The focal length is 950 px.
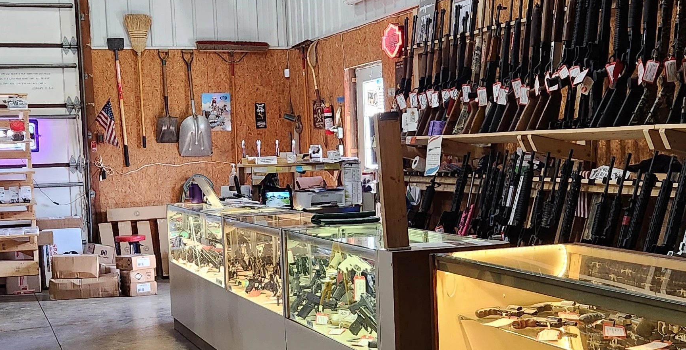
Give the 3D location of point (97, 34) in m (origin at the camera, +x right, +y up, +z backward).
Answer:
(-2.73, 1.56, -10.95)

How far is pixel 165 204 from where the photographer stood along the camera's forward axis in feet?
37.6

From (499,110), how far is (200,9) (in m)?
6.63

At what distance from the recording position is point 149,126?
1118 centimetres

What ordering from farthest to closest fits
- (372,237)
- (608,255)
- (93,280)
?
(93,280), (372,237), (608,255)

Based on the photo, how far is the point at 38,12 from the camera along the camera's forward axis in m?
10.9

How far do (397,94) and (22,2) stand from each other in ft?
18.9

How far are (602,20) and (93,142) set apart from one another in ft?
24.5

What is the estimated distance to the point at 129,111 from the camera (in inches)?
437

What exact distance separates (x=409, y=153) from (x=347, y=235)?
2.40 metres

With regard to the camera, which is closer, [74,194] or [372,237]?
[372,237]

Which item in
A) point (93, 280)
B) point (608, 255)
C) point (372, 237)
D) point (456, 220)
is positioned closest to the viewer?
point (608, 255)

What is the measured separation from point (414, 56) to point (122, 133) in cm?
506

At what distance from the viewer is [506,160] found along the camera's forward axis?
539cm

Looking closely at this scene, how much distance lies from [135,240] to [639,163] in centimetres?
710

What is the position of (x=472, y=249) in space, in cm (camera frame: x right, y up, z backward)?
(50, -29, -360)

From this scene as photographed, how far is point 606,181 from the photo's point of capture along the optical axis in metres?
4.56

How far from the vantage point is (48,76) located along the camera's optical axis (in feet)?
35.9

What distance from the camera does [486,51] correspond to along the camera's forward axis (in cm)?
572

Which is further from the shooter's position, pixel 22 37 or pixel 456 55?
pixel 22 37

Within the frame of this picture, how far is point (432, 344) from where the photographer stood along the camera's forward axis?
3445mm

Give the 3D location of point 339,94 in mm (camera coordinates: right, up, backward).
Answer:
(-30, 825, -9904)

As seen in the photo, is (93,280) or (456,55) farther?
(93,280)
